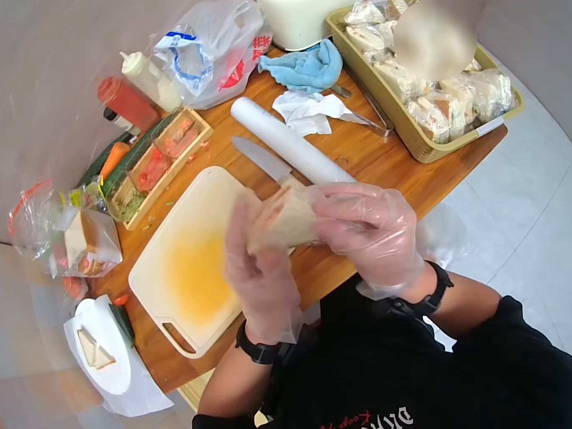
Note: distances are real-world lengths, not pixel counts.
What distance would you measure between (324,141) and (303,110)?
0.263 ft

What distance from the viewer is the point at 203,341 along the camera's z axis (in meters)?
0.430

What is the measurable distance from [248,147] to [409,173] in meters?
0.300

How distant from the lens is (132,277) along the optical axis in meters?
0.492

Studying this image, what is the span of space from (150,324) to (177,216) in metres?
0.242

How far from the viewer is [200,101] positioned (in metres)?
0.472

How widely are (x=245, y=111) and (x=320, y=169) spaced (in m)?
0.184

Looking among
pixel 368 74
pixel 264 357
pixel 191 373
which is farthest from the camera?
pixel 191 373

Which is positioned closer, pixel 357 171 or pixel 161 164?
pixel 357 171

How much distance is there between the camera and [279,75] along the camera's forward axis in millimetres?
416

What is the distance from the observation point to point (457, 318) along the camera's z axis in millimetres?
272

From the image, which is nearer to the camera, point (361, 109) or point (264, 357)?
point (264, 357)

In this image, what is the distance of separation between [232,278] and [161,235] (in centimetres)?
31.8

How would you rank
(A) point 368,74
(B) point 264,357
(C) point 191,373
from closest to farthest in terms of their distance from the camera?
(B) point 264,357 → (A) point 368,74 → (C) point 191,373

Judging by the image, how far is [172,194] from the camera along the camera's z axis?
508 millimetres

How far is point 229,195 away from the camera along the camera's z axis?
0.464m

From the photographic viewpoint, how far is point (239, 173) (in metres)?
0.477

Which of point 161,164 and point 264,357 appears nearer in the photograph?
point 264,357

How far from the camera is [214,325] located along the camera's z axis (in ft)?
1.417

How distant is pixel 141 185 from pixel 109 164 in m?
0.187

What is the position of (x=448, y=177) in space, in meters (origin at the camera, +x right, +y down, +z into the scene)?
(0.286, -0.066, 0.391)

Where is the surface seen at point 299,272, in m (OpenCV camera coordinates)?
(0.021, 0.095, 0.419)

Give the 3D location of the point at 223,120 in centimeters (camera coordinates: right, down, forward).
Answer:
(-13.6, -19.8, 51.5)
